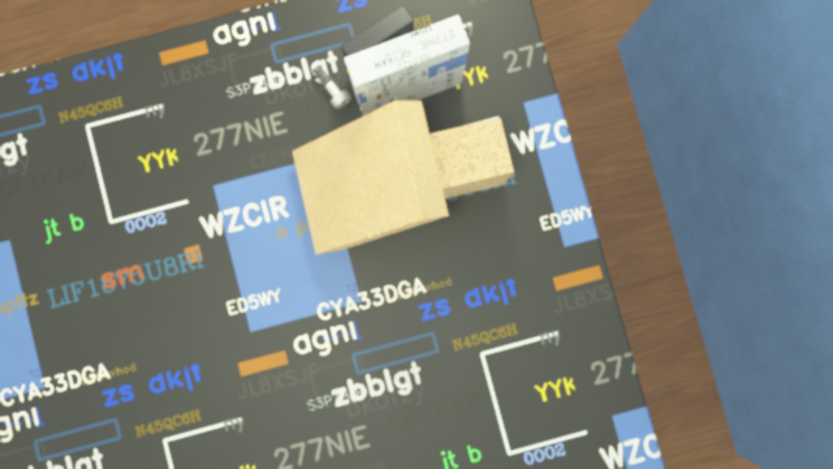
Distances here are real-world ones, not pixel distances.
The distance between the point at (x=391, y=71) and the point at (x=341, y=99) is 149 millimetres.
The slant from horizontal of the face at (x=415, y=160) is 42°.
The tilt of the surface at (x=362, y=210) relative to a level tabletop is 47°.
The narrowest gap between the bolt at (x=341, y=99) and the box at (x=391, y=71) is 5 millimetres.
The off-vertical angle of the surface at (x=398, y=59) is 90°.
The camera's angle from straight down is 4°.
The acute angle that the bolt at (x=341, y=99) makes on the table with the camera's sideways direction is 52°.
